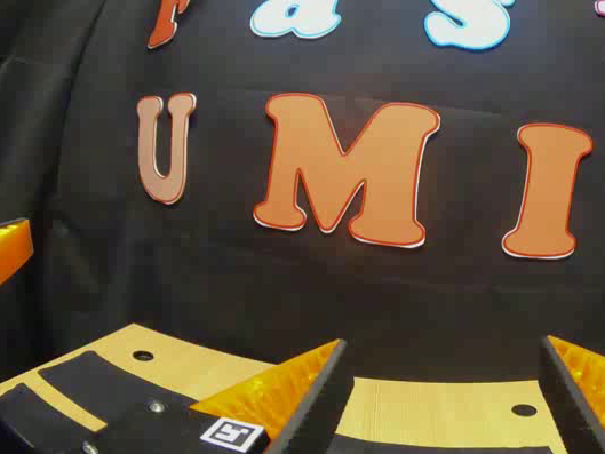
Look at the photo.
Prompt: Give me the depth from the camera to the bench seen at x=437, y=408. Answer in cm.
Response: 64.0 centimeters

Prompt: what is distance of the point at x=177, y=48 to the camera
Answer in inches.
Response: 29.9 inches

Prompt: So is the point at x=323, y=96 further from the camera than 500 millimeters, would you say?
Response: yep

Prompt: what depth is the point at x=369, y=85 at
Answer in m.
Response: 0.635 meters

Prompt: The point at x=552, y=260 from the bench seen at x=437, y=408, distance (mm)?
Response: 432 millimeters

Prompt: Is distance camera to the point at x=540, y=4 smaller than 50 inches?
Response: yep

